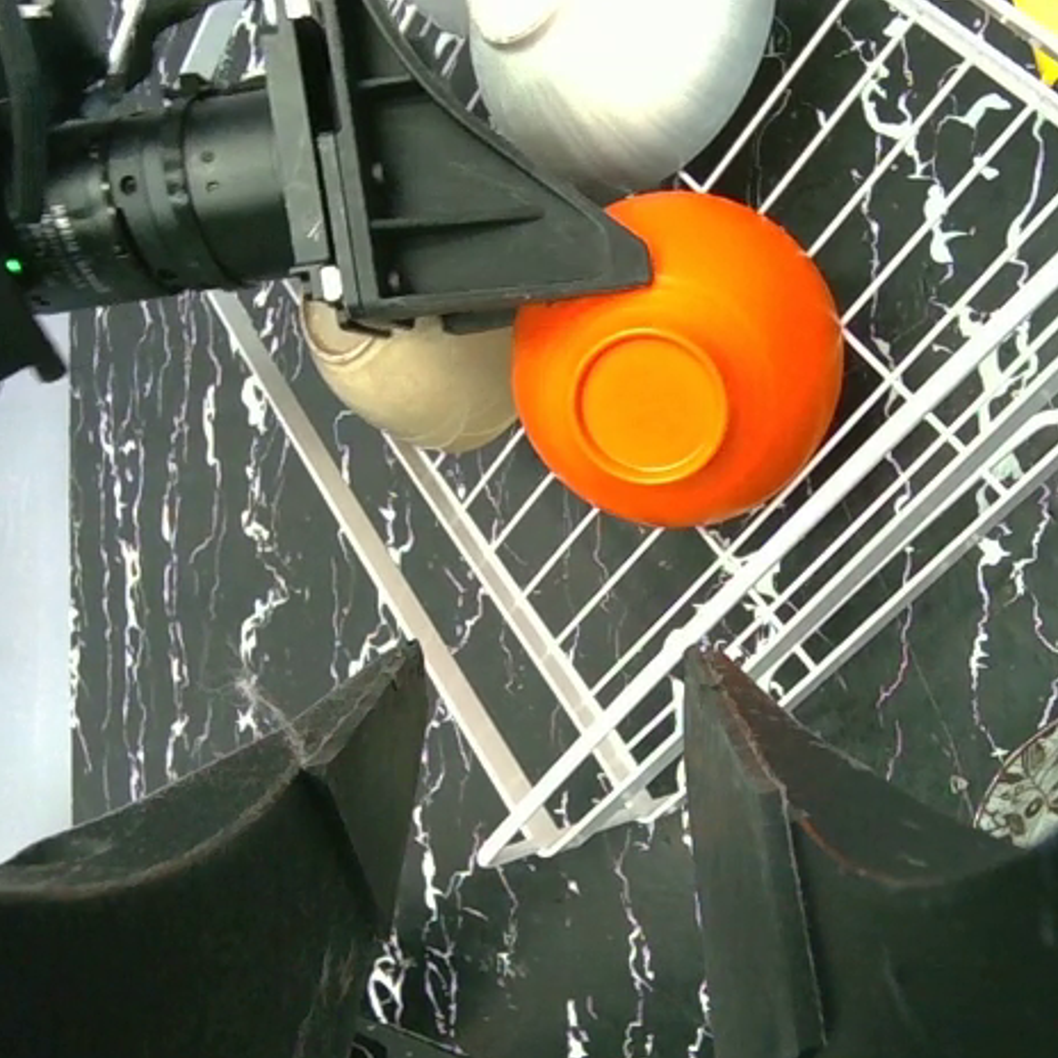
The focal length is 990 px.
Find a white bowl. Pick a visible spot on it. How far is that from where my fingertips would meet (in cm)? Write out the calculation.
Where the fingertips would meet: at (546, 672), depth ≈ 14.9 cm
White bowl: at (614, 76), depth ≈ 32.7 cm
Forward = object depth − fingertip depth = 32.7 − 14.9 = 17.8 cm
Right of the fingertips ≈ 1.3 cm
Down from the fingertips ≈ -17.7 cm
Straight-line distance = √(forward² + right² + down²) = √(17.8² + 1.3² + (-17.7)²) = 25.1 cm
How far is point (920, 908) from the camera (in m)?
0.044
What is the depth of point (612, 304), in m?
0.290
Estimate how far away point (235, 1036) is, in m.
0.070
